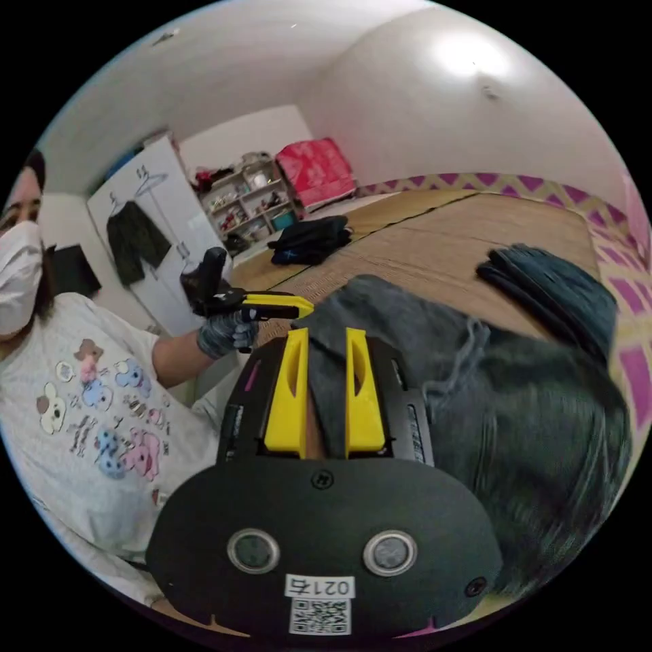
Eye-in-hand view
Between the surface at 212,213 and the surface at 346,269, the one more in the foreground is the surface at 346,269.
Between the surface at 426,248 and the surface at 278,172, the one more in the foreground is the surface at 426,248.
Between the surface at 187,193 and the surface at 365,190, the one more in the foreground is the surface at 187,193.
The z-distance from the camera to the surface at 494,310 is 0.29 m.
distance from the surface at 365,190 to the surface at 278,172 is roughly 1.40 m
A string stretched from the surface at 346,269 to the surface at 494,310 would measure 0.46 m.
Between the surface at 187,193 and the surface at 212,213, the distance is 0.59 m.
